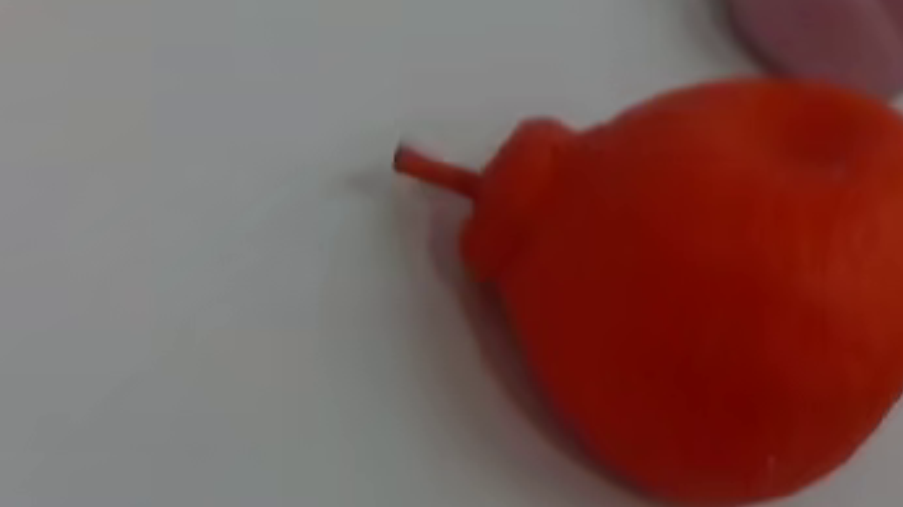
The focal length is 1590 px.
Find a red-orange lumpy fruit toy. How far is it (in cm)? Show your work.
Location: (716, 265)
Edges: (655, 100), (738, 502)
Size in pixels = sqrt((738 - 655)^2 + (502 - 100)^2) = 410 px
Actual size: about 7.6 cm
Depth = focal length * actual size / size in pixels = 1590 * 7.6 / 410 = 29.5 cm
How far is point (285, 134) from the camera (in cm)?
33.3
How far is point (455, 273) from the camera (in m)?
0.33
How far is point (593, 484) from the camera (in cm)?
31.2
